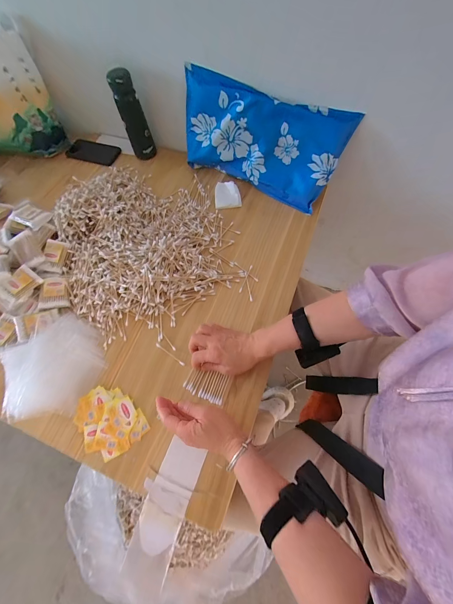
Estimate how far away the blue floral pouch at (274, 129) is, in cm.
56.9
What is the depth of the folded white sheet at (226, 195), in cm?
61.2
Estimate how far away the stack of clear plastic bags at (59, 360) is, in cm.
44.7
